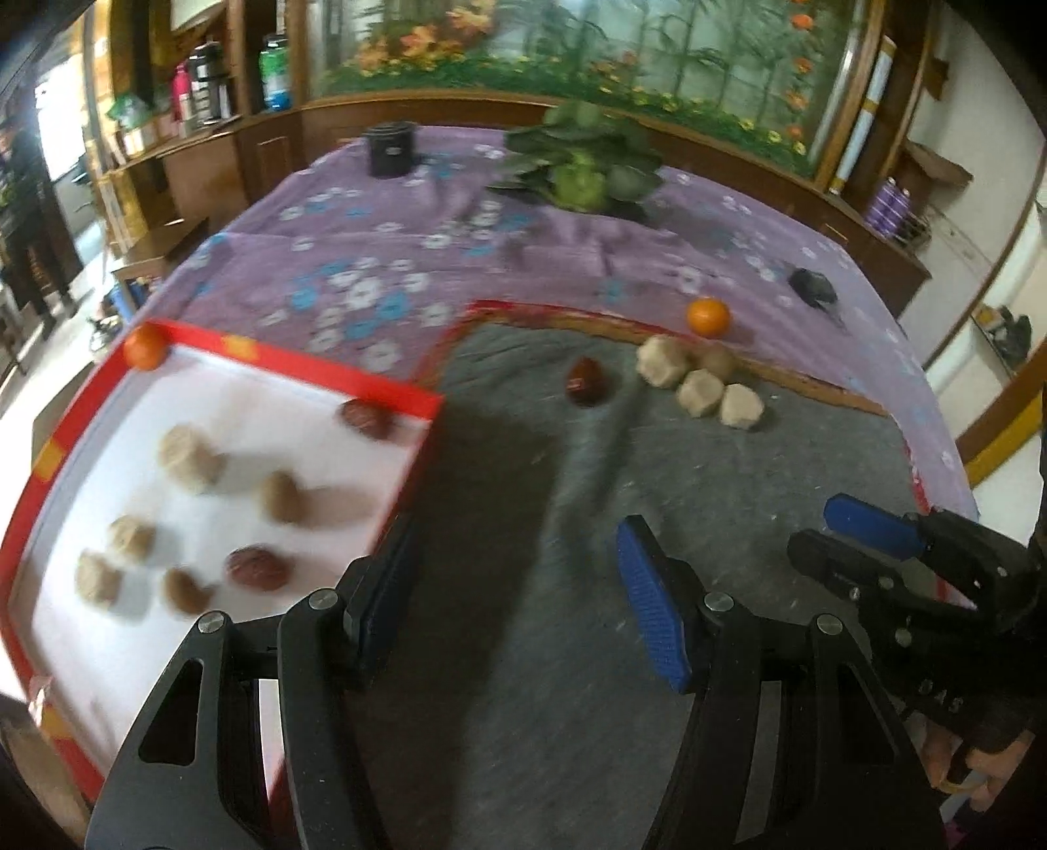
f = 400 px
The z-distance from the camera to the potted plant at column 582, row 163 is 317 mm.
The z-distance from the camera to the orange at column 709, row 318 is 254 mm.
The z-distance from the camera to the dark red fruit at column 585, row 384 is 207 mm.
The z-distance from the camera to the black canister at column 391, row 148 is 364 mm.
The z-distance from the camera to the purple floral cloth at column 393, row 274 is 274 mm.
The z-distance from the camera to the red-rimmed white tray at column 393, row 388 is 176 mm.
